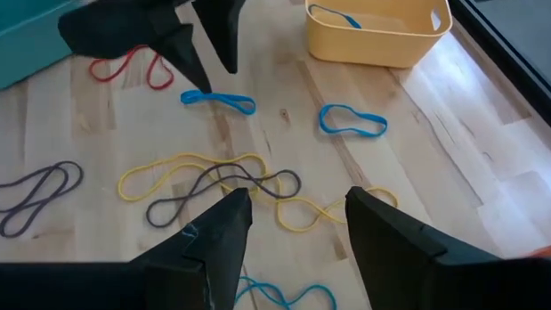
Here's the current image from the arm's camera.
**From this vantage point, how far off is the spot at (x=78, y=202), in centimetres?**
about 26.1 cm

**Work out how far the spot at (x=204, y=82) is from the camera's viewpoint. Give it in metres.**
about 0.265 m

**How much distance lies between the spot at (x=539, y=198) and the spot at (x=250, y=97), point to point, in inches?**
about 12.0 in

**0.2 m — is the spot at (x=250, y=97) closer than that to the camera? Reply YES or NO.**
NO

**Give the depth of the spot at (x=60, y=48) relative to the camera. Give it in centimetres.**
about 31.9 cm

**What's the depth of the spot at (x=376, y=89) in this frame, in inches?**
about 13.0 in

